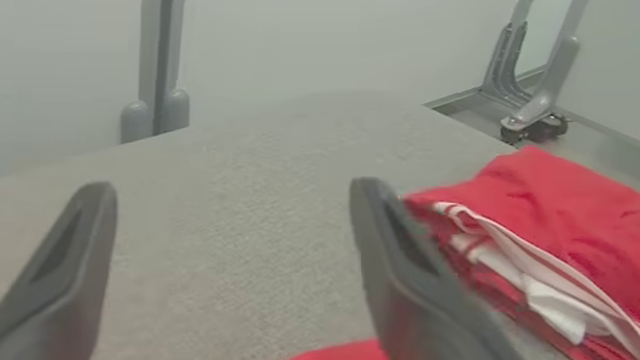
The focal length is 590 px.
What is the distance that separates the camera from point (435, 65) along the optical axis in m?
1.332

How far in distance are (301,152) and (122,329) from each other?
22.9cm

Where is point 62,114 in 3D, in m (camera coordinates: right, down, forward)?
(-0.319, -0.080, 0.701)

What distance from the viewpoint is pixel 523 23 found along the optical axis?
1507 millimetres

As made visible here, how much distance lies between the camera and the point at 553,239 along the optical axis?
0.362m

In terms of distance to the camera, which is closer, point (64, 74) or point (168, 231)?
point (168, 231)

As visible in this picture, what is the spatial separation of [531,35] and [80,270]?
1.643 meters

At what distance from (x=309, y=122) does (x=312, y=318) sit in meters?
0.251

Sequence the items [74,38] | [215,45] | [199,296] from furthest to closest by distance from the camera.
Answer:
1. [215,45]
2. [74,38]
3. [199,296]

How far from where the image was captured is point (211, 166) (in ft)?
1.400

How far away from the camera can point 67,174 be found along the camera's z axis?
38.7 cm

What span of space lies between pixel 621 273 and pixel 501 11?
3.977ft

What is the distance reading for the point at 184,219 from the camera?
1.186 ft

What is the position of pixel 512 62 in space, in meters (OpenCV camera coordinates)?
(0.482, -0.298, 1.563)

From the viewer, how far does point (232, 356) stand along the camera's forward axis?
275mm

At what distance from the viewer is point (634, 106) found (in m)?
1.361

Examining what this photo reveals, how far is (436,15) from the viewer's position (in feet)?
4.045

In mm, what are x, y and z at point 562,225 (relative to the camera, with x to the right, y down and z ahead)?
(143, 27, 375)

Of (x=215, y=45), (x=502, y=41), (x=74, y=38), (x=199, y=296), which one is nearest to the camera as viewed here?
(x=199, y=296)

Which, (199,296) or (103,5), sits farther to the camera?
(103,5)

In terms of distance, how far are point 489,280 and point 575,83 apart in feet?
4.025

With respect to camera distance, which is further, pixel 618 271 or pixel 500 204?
pixel 500 204

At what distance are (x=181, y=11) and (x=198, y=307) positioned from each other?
0.554 meters
